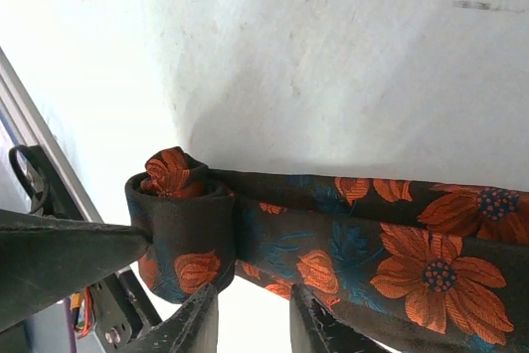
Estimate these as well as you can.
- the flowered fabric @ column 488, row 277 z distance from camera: 11 centimeters.
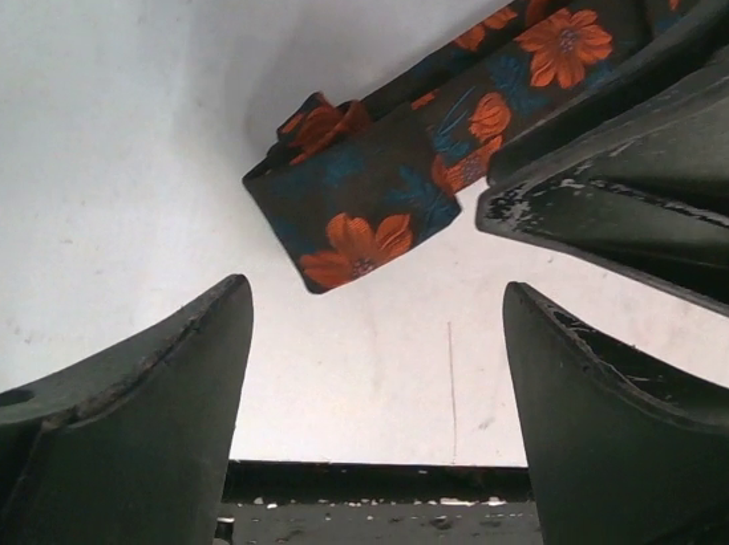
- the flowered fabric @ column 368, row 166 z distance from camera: 19 centimeters.
